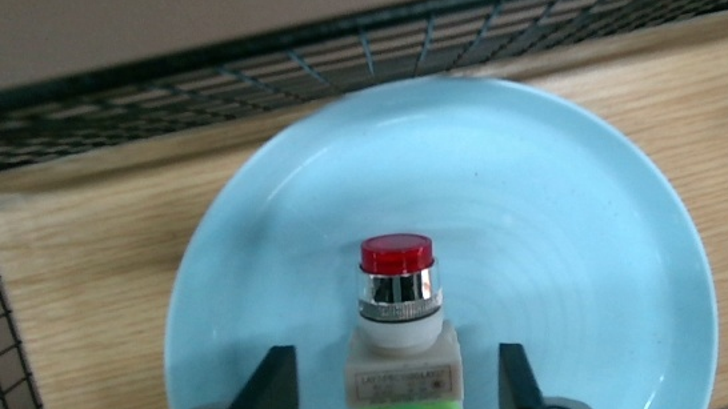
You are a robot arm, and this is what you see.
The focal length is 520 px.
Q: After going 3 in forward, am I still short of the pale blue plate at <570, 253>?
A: no
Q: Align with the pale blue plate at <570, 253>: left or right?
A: right
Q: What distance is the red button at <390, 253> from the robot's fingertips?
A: 0.037 m
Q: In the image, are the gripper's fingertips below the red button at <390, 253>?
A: yes
